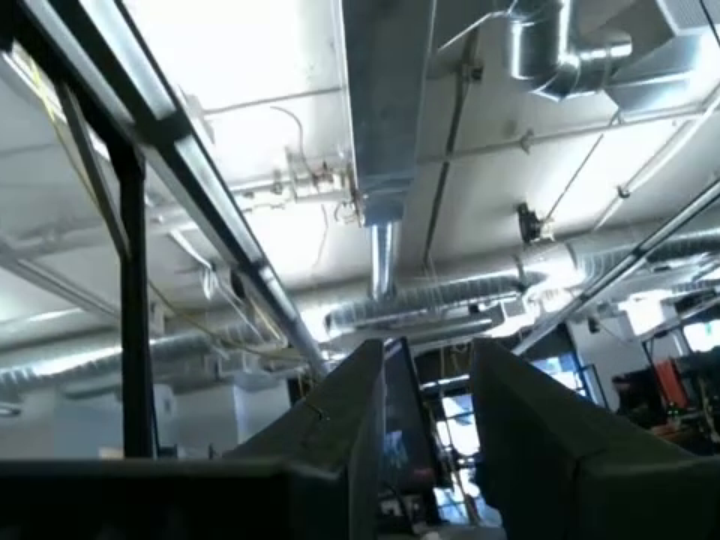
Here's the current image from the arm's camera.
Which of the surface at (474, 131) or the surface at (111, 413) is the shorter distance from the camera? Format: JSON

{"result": "surface at (474, 131)"}

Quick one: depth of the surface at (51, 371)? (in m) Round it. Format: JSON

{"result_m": 4.1}

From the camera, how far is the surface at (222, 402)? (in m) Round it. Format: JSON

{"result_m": 4.9}

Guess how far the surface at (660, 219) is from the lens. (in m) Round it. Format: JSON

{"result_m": 4.2}

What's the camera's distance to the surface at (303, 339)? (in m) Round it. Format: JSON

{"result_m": 3.9}

